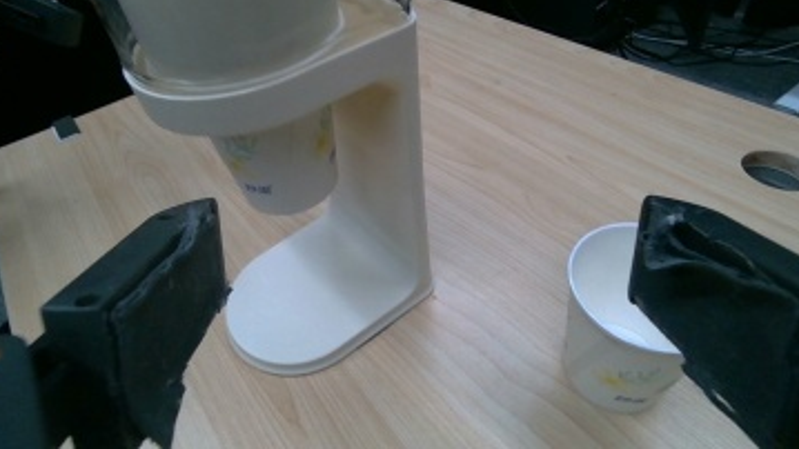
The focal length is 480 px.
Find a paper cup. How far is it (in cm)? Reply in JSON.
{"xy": [622, 361], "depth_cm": 21.5}
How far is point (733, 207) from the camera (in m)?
0.351
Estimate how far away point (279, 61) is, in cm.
18.0
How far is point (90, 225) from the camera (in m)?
0.405
